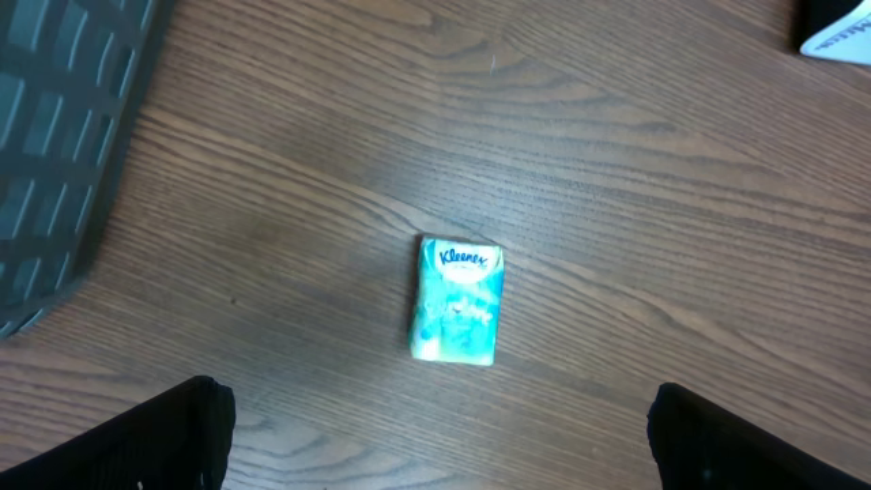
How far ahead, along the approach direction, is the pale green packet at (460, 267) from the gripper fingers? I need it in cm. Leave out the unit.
16
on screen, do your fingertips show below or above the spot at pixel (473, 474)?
above
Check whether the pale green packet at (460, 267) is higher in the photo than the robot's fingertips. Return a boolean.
true
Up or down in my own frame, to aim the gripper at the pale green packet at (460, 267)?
down
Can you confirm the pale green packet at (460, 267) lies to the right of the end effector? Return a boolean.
true
